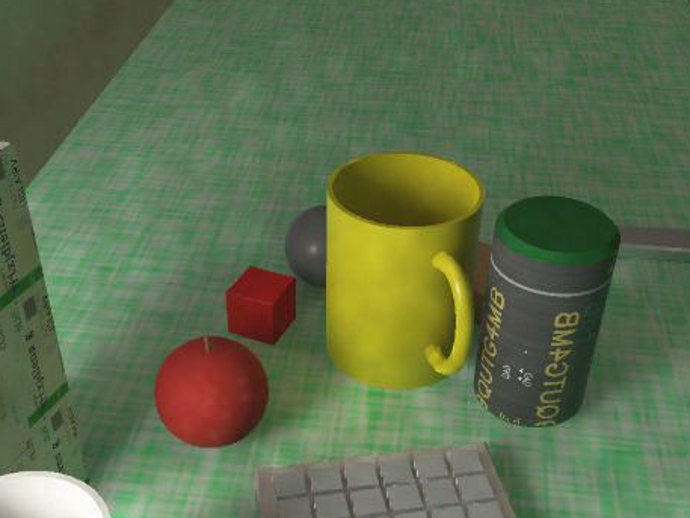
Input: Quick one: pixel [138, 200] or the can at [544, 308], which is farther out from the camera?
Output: pixel [138, 200]
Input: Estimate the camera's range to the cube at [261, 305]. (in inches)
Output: 22.8
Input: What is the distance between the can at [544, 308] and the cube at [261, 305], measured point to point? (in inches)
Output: 7.2
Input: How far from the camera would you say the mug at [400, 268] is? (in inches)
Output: 20.1
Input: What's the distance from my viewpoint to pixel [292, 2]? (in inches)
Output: 45.1
